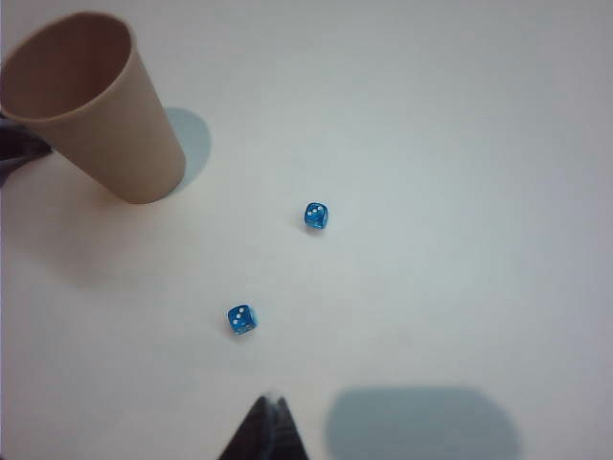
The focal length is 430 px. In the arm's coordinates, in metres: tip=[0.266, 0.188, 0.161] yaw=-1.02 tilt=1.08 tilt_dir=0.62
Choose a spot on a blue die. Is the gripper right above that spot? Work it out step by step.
Blue die: at (241, 316)
Spot straight below the gripper: (328, 446)
Error right in the picture ≈ -0.045 m
Error up in the picture ≈ 0.059 m
Picture right, in the arm's axes = (cos(yaw), sin(yaw)) = (cos(-1.02), sin(-1.02)) = (0.523, -0.852)
Picture up, in the arm's axes = (-sin(yaw), cos(yaw)) = (0.852, 0.523)
Move = error right × picture right + error up × picture up = -0.045 × (0.523, -0.852) + 0.059 × (0.852, 0.523) = (0.027, 0.069) m
Target = tip + move = (0.266, 0.188) + (0.027, 0.069) = (0.293, 0.257) m
Distance to move = √(0.027² + 0.069²) = 0.074 m
Lined up (within 0.02 m)? 0.074 ≥ 0.02, so no
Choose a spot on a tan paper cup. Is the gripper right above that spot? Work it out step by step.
Tan paper cup: at (75, 81)
Spot straight below the gripper: (328, 446)
Error right in the picture ≈ -0.144 m
Error up in the picture ≈ 0.186 m
Picture right, in the arm's axes = (cos(yaw), sin(yaw)) = (cos(-1.02), sin(-1.02)) = (0.523, -0.852)
Picture up, in the arm's axes = (-sin(yaw), cos(yaw)) = (0.852, 0.523)
Move = error right × picture right + error up × picture up = -0.144 × (0.523, -0.852) + 0.186 × (0.852, 0.523) = (0.083, 0.220) m
Target = tip + move = (0.266, 0.188) + (0.083, 0.220) = (0.349, 0.408) m
Distance to move = √(0.083² + 0.220²) = 0.235 m
Lined up (within 0.02 m)? 0.235 ≥ 0.02, so no
